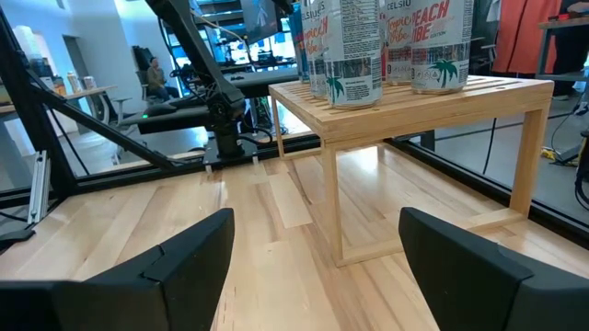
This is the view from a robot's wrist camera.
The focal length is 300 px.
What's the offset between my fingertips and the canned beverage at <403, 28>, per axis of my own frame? 12.9 centimeters right, 8.9 centimeters up and 31.2 centimeters forward to get there.
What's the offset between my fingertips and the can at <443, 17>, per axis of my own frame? 13.5 centimeters right, 9.1 centimeters up and 22.1 centimeters forward to get there.
